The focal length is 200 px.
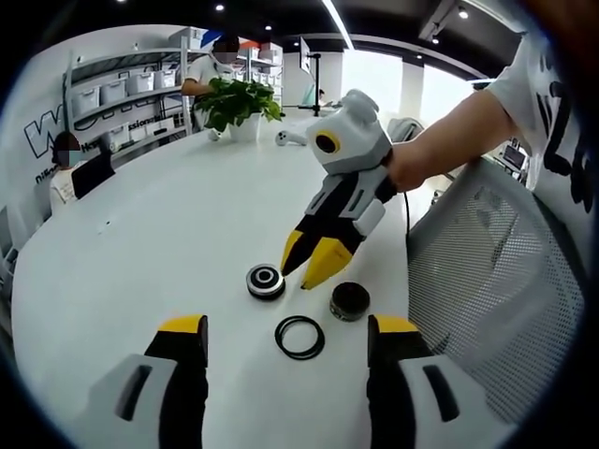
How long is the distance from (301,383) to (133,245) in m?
0.335

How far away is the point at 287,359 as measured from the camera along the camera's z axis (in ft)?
0.512

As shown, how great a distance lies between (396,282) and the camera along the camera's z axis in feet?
0.751

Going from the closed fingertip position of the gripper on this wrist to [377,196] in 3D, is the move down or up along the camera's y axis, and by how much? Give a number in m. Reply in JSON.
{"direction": "up", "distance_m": 0.087}

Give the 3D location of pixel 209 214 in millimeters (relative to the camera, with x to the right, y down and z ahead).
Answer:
(-160, -24, 337)

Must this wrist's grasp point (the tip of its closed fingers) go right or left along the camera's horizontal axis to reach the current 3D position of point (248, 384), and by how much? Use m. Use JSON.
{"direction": "left", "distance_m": 0.047}

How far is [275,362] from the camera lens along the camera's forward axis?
15.3cm

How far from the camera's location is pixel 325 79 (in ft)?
13.391

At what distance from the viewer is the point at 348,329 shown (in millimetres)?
182

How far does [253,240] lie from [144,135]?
2.451 m

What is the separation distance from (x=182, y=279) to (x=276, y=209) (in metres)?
0.201

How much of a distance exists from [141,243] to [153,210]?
0.110 metres

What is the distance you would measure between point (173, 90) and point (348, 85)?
417.6 centimetres

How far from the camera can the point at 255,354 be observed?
15.8 cm

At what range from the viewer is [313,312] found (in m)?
0.198

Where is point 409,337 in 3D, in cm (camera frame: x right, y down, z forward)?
(5.4, 5.3, 7.3)

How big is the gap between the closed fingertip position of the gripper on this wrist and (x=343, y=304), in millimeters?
87

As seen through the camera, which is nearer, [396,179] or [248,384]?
[248,384]

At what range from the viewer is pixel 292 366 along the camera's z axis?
151mm

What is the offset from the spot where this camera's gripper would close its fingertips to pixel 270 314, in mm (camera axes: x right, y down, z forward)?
(-31, 33, 79)

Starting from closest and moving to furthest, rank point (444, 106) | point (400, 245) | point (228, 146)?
1. point (400, 245)
2. point (228, 146)
3. point (444, 106)

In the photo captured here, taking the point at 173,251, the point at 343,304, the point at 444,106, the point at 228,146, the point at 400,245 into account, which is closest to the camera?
the point at 343,304

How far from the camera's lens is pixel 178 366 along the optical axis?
53 mm

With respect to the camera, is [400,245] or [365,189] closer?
[365,189]

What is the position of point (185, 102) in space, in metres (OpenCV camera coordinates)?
(-1.317, -1.487, 1.728)

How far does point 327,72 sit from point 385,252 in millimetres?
5537

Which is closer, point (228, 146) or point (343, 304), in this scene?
point (343, 304)
